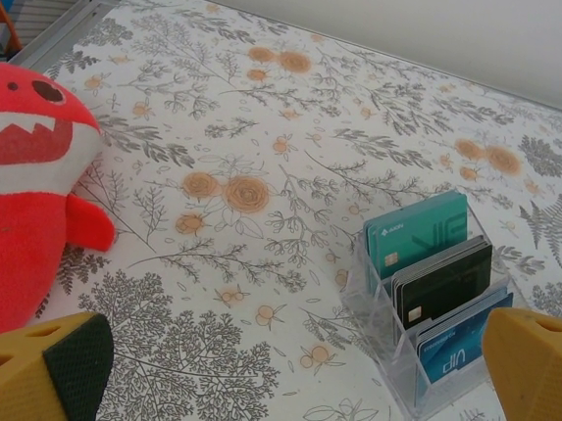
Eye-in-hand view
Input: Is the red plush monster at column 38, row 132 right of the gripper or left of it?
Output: Left.
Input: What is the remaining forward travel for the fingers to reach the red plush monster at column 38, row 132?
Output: 16.2 centimetres.
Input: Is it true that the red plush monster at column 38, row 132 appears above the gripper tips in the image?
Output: Yes.
